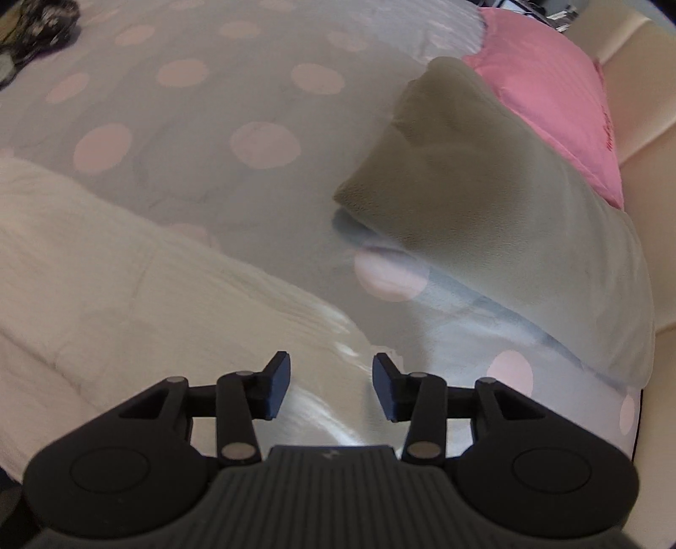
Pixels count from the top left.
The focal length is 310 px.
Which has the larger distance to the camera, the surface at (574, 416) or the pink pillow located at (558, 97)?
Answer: Farther: the pink pillow located at (558, 97)
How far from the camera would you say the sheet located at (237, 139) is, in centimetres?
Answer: Estimated at 28.7 cm.
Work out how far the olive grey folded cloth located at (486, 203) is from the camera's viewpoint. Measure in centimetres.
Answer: About 25.1 cm.
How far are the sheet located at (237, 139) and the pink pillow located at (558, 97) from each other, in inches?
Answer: Estimated: 22.7 in.
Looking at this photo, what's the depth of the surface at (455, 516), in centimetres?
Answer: Looks like 3.8 cm.
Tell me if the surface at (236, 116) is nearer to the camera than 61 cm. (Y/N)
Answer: Y
